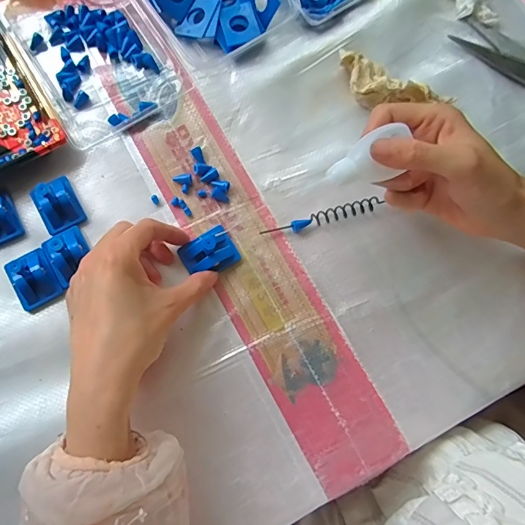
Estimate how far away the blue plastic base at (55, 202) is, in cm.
36.5
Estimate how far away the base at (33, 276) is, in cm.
35.1
